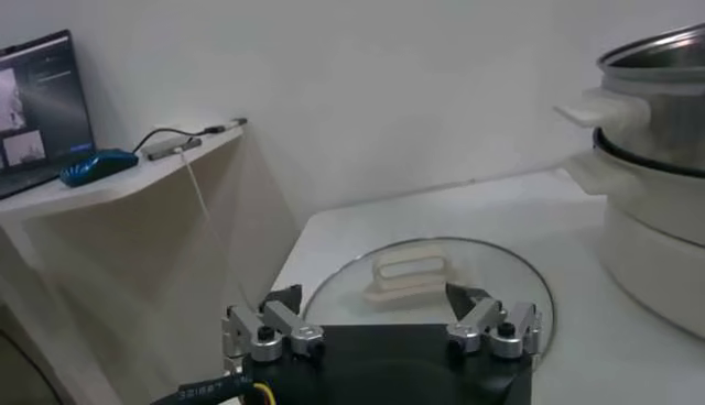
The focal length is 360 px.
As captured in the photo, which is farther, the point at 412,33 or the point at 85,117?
the point at 85,117

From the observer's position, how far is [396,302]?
16.94 inches

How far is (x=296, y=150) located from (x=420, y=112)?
0.824 ft

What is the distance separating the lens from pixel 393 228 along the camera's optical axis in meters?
0.611

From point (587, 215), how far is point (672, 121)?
280mm

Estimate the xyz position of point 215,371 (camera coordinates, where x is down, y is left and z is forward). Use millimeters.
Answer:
(457, 385, 1013)

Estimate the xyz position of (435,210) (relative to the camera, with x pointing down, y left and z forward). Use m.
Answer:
(0.004, -0.144, 0.632)

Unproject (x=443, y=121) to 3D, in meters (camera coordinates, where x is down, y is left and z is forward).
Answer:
(-0.160, -0.167, 0.668)

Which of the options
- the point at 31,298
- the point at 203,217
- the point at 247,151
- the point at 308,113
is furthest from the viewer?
the point at 31,298

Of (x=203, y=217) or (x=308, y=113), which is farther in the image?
(x=203, y=217)

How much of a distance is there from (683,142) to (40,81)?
3.285 feet

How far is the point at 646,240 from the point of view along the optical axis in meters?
0.303

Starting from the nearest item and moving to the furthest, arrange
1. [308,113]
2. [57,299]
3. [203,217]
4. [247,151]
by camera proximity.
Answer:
[308,113] → [247,151] → [203,217] → [57,299]

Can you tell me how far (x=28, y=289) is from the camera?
2.997 ft

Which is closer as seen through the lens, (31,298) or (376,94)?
(376,94)

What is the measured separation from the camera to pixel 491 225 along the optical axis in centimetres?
53.9

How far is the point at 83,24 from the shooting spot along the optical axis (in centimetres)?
69.7

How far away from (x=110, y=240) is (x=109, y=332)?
31.4 cm

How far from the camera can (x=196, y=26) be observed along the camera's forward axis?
26.24 inches

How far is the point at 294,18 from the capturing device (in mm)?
636

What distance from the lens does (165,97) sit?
0.727 metres

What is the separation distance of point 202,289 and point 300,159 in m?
0.439

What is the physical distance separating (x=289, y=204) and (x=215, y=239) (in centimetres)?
20.8
